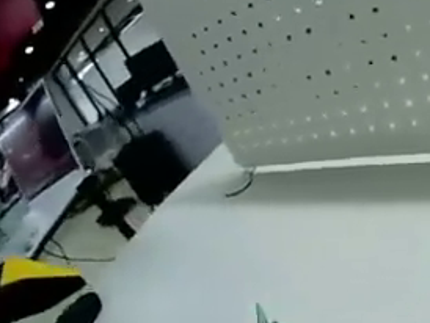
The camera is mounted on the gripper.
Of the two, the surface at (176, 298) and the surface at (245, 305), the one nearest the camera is the surface at (245, 305).
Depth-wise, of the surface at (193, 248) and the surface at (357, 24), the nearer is the surface at (357, 24).
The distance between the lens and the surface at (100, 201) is 873 mm.
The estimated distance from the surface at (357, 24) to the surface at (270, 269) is 263 mm.
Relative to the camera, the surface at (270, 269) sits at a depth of 323 mm.
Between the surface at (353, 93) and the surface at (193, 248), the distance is 284 mm.
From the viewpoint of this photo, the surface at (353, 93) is 334 mm away.
